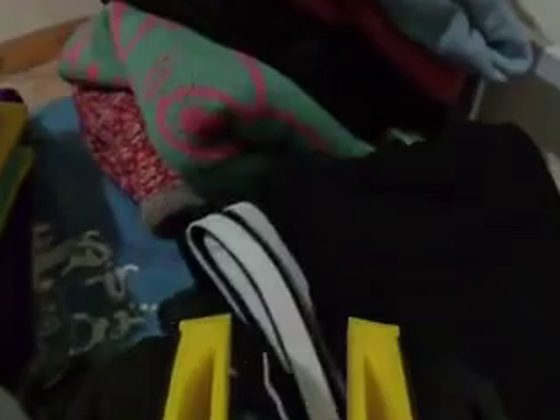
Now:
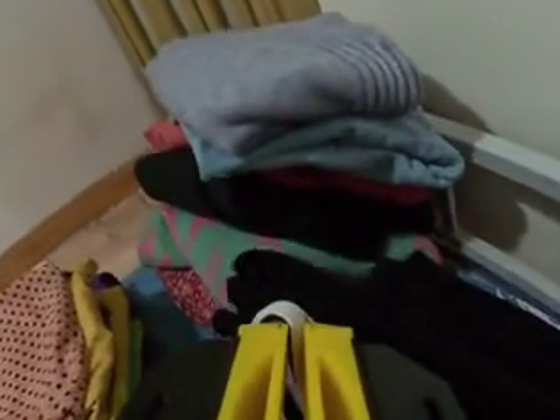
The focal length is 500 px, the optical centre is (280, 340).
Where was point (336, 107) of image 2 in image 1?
out of view
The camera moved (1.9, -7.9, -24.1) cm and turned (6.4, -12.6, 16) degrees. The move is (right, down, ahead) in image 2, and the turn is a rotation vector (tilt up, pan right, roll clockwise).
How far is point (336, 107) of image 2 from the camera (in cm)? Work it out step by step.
Same point in image 1: out of view, so can't triangulate
Depth by eye ≈ 58.3 cm
